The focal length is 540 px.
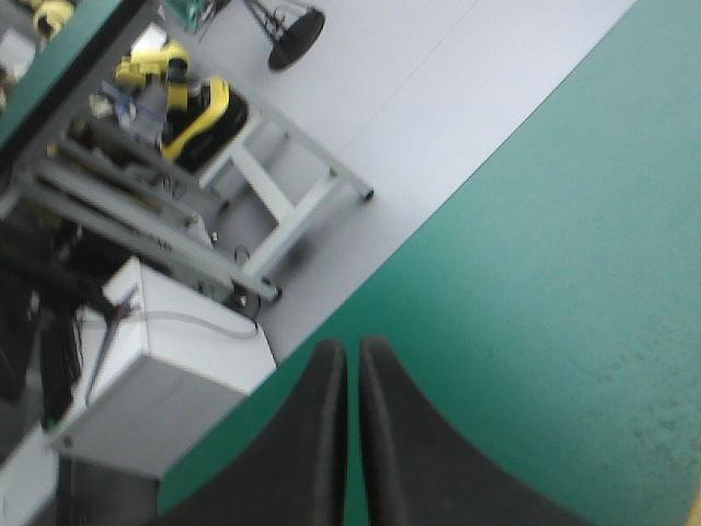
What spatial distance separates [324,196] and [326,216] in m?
0.124

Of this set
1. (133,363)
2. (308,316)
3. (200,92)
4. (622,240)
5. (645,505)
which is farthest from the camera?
(200,92)

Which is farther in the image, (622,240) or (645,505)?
(622,240)

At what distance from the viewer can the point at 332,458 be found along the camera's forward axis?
0.242 feet

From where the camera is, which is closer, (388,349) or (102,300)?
(388,349)

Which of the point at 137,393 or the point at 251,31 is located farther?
the point at 251,31

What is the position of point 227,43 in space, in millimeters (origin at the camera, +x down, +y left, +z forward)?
(-1602, 988, 4519)

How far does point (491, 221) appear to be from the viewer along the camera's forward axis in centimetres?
56.6

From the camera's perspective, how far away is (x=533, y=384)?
1.463ft

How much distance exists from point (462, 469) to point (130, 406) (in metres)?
1.563

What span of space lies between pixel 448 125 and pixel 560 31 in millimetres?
471

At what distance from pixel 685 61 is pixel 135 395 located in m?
1.401

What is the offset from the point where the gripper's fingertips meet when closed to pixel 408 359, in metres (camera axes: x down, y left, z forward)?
(0.093, -0.060, 0.422)

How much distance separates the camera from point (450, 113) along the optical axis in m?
2.026

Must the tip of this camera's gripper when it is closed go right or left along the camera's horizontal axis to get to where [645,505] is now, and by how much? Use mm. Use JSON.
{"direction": "right", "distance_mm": 193}

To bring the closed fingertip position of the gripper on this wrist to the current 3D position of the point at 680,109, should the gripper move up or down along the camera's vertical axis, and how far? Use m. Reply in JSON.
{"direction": "up", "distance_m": 0.145}

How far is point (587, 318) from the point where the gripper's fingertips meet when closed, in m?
0.380

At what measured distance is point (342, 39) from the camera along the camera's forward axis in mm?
3048

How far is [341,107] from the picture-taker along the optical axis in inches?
103.72

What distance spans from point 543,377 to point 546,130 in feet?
0.891

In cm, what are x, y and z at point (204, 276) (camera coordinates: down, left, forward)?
(15.8, 55.2, 210.6)

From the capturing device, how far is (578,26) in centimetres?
178.6

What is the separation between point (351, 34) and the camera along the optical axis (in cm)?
299.9

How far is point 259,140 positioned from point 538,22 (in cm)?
165.6

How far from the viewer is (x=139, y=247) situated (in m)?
1.886

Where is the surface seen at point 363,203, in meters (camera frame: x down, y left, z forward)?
(-0.129, -0.065, 2.116)

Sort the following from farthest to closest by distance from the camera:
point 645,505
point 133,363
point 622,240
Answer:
point 133,363
point 622,240
point 645,505
